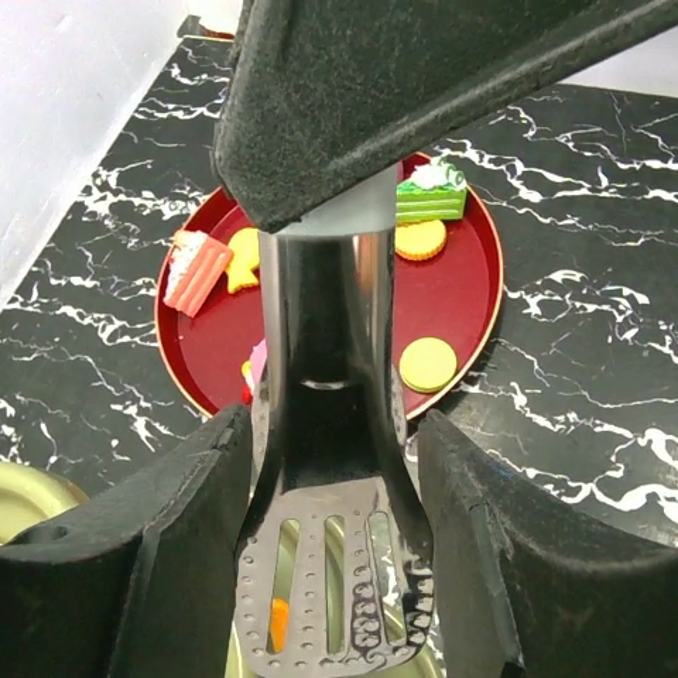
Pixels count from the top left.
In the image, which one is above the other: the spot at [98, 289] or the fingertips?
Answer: In the image, the spot at [98, 289] is above the fingertips.
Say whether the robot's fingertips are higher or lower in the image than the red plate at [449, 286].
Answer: In the image, the robot's fingertips appear lower than the red plate at [449, 286].
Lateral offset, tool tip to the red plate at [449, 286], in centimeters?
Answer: About 9.1 cm to the right.
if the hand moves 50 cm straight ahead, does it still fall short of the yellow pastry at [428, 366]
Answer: no
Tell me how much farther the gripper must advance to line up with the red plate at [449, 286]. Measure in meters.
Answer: About 0.288 m.
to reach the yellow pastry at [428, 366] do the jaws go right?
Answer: yes
